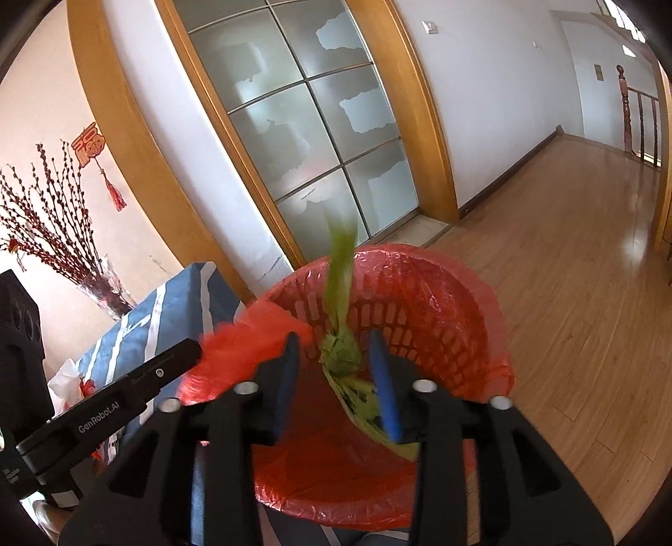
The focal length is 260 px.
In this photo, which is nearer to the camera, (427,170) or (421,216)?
(427,170)

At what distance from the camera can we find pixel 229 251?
36.55 inches

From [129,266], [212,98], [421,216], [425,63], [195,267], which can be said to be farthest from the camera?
[421,216]

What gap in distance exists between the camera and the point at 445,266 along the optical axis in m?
0.232

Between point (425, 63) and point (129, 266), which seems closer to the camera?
point (129, 266)

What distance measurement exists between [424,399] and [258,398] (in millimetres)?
53

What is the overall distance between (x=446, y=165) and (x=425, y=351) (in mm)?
1259

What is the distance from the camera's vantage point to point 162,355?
12.7cm

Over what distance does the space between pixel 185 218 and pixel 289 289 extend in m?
0.685

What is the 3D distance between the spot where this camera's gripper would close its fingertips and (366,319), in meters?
0.237

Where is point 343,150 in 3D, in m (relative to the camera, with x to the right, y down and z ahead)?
(0.044, -0.655, 1.285)

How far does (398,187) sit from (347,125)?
1.701 ft

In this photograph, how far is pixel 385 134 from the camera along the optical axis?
1.344 metres

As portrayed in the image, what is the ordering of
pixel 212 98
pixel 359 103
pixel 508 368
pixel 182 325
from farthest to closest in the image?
pixel 359 103, pixel 212 98, pixel 182 325, pixel 508 368

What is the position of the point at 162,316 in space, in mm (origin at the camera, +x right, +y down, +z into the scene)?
(-299, 76, 373)

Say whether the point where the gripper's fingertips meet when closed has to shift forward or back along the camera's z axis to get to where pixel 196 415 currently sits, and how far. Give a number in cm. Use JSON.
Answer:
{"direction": "back", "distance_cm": 6.3}

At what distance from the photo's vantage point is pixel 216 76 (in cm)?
82.5

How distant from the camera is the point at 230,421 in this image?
0.060 metres

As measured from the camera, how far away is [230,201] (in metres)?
0.857

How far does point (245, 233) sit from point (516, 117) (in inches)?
87.34

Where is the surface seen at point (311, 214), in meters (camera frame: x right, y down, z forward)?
(-0.130, -0.310, 1.353)

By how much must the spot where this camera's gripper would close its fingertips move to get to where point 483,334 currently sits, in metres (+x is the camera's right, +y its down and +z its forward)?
(0.113, 0.011, 0.044)

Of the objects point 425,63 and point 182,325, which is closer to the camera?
point 182,325

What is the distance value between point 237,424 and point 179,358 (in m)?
0.101

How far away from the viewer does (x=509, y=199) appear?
1472 mm

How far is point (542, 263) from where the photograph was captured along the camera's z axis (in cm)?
100.1

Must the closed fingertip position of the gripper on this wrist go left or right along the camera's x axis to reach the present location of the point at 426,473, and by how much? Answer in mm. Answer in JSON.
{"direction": "right", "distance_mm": 20}
